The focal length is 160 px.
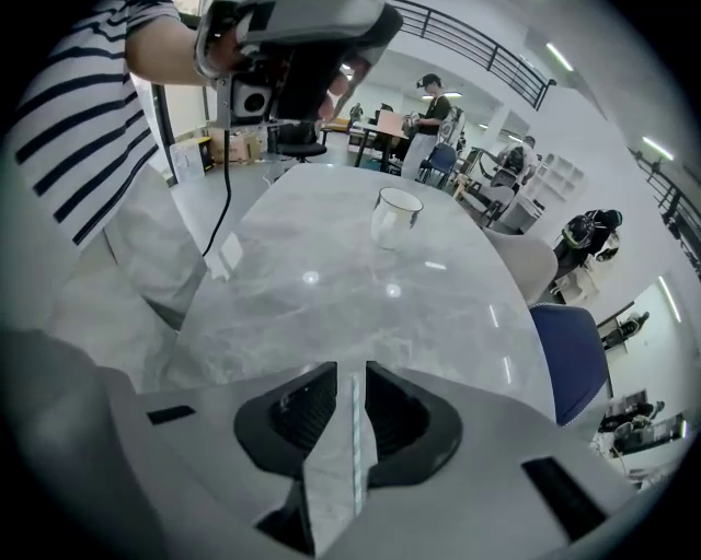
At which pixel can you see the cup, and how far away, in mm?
(393, 216), 237 mm

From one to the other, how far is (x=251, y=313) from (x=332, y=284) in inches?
4.59

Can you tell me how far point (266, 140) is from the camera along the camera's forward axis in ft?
7.55

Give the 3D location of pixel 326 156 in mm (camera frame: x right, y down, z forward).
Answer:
(-474, -2337, 2635)

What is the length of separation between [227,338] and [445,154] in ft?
11.17

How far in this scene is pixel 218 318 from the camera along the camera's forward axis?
176mm

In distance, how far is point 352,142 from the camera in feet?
10.19

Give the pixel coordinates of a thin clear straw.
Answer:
(356,448)

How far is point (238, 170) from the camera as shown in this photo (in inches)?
76.37

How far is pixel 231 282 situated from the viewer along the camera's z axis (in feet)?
0.68

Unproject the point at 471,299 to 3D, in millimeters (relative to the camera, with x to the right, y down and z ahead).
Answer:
(225, 33, 271)

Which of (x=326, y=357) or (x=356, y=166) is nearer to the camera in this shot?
(x=326, y=357)

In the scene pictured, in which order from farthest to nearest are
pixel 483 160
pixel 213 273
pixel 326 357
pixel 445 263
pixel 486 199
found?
pixel 483 160, pixel 486 199, pixel 445 263, pixel 213 273, pixel 326 357

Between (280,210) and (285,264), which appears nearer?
(285,264)

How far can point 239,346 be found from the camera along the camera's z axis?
16.5 centimetres

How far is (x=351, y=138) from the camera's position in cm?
302.6

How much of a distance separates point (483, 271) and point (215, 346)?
51.4 centimetres

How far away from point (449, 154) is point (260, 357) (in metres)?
3.45

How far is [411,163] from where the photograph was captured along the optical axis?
5.745 ft
